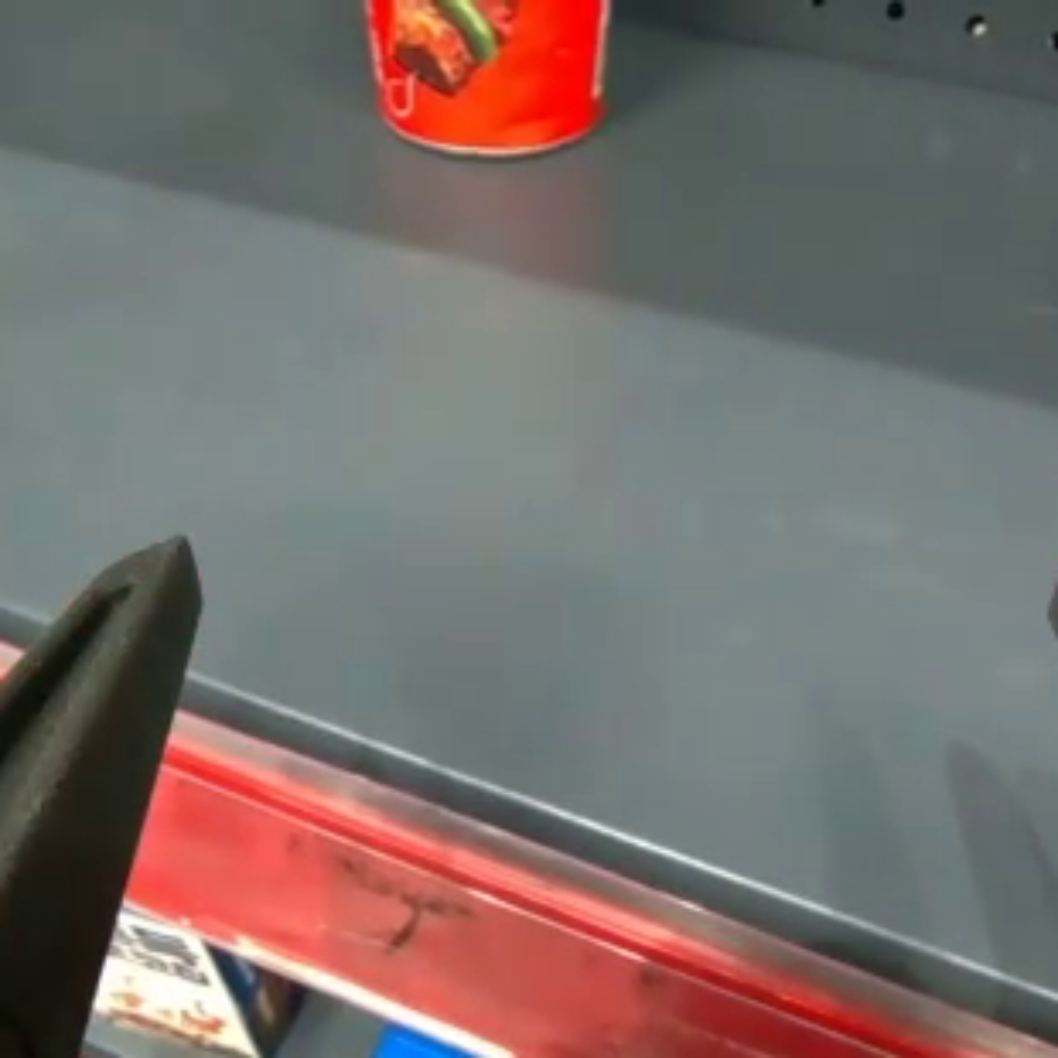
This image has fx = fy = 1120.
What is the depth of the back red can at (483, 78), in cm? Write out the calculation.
Real size ≈ 6.8 cm
Endpoints: (377, 78), (598, 78)
Apparent size = 598 - 377 = 221 px
Depth = focal length · real size / apparent size = 1120 · 6.8 / 221 = 34.5 cm
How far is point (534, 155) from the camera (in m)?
0.35
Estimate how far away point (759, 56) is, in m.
0.39
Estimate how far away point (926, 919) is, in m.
0.18
